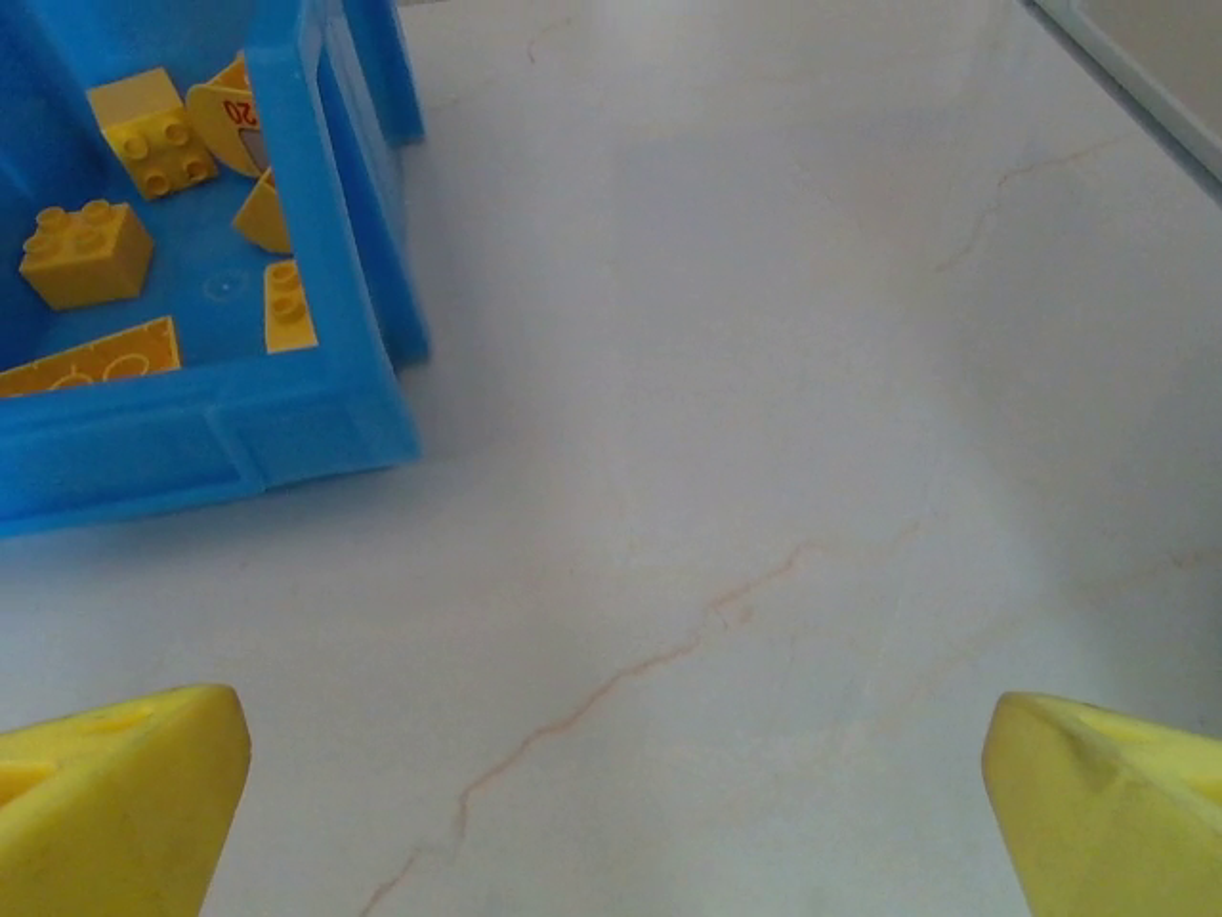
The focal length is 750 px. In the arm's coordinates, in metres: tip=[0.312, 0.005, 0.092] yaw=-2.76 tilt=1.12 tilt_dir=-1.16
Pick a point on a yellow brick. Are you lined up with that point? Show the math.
Yellow brick: at (86, 258)
Where the gripper would land if lowered vertically: (639, 848)
Error right in the image ≈ -0.188 m
Error up in the image ≈ 0.181 m
Image right, in the arm's axes = (cos(yaw), sin(yaw)) = (cos(-2.76), sin(-2.76)) = (-0.928, -0.372)
Image up, in the arm's axes = (-sin(yaw), cos(yaw)) = (0.372, -0.928)
Move = error right * image right + error up * image up = -0.188 * (-0.928, -0.372) + 0.181 * (0.372, -0.928) = (0.242, -0.098) m
New position = tip + move = (0.312, 0.005) + (0.242, -0.098) = (0.554, -0.093) m
Length of the move = sqrt(0.242^2 + (-0.098)^2) = 0.261 m
Lined up (within 0.02 m)? 0.261 >= 0.02, so no
